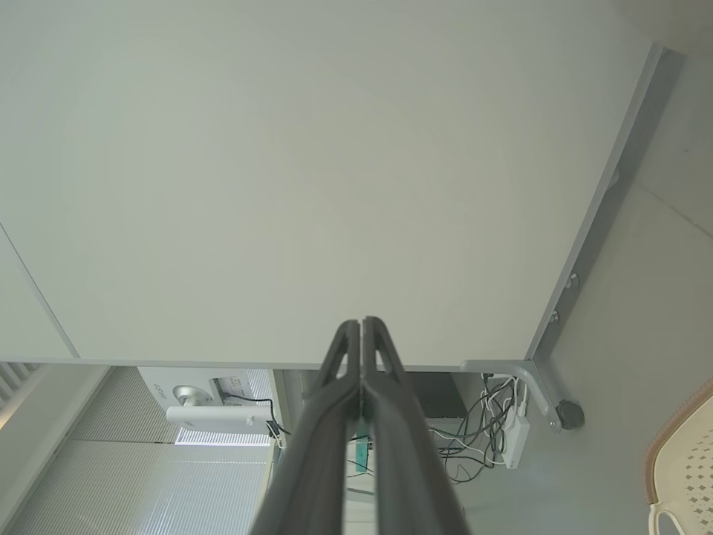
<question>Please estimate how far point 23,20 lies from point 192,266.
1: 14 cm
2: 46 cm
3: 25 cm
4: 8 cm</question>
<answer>2</answer>
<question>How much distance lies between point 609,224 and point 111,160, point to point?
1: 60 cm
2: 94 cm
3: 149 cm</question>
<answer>2</answer>
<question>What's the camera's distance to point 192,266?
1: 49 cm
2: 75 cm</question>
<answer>2</answer>
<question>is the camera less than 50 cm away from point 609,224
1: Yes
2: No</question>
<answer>2</answer>
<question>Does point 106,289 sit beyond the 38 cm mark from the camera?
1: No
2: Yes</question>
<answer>2</answer>
